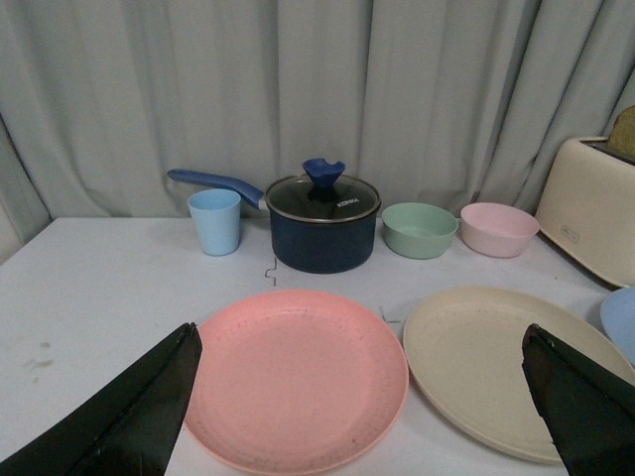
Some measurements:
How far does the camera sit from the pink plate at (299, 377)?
41.9 cm
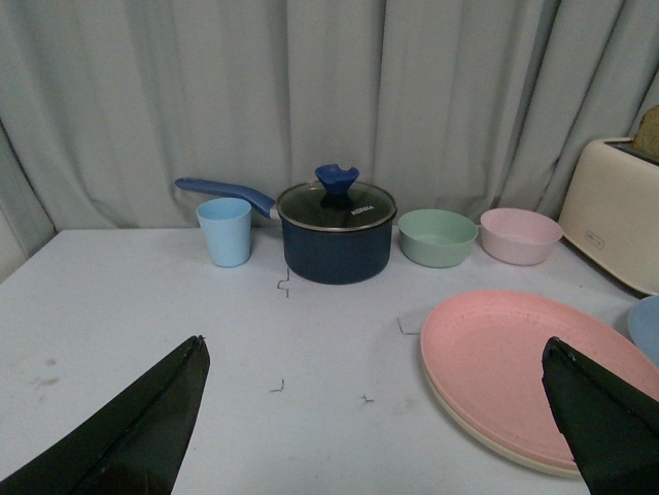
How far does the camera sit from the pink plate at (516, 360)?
43.4 cm
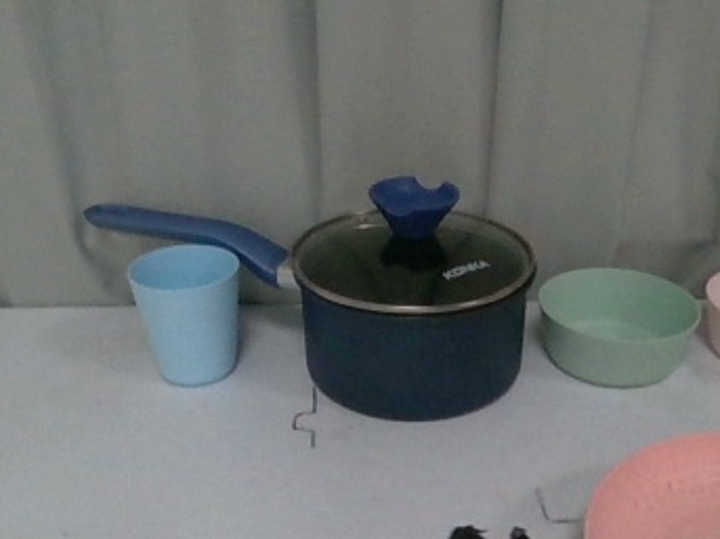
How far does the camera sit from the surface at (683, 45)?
60.4 cm
